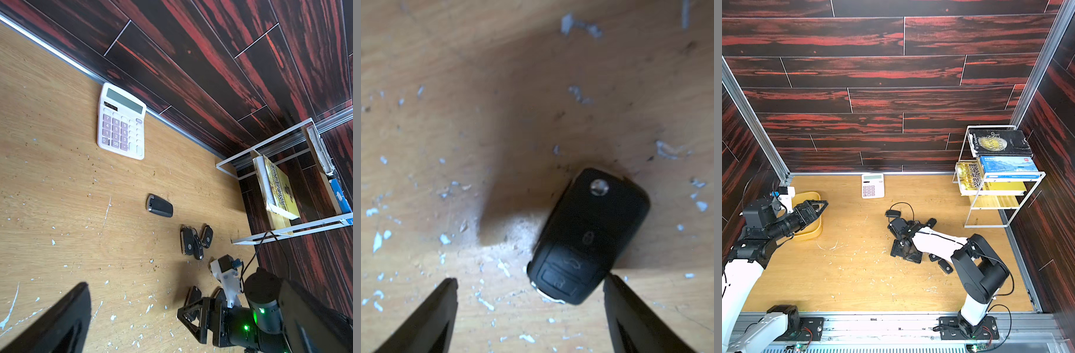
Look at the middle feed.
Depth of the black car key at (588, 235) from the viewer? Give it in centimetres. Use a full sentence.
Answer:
The camera sees the black car key at (588, 235) at a depth of 8.4 centimetres.
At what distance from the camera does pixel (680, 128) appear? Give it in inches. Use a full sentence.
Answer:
The estimated depth of pixel (680, 128) from the camera is 3.4 inches.
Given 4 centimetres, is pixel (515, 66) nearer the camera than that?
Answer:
no
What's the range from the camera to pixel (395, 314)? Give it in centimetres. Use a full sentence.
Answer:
Pixel (395, 314) sits 13.3 centimetres from the camera.
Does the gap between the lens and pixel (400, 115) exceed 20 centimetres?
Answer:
no
